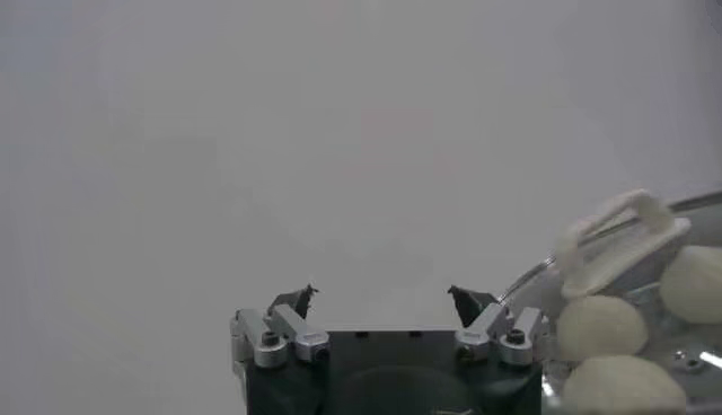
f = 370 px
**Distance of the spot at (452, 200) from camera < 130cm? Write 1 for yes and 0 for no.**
1

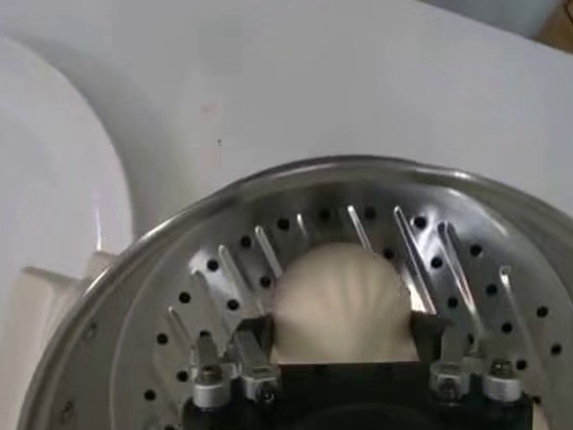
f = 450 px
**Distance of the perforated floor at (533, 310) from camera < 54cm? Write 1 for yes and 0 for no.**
1

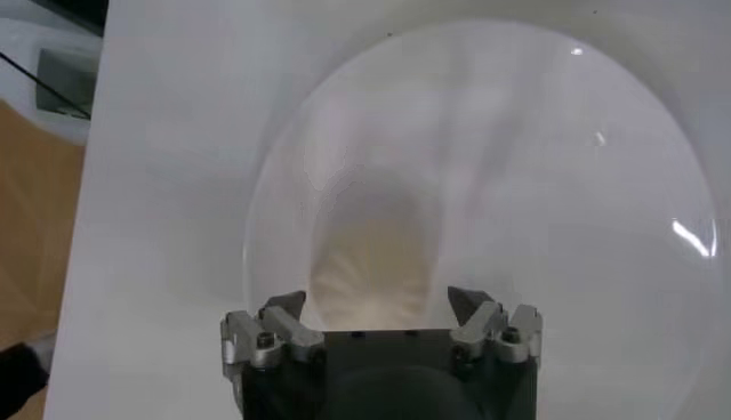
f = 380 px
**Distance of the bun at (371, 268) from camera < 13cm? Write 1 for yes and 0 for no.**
0

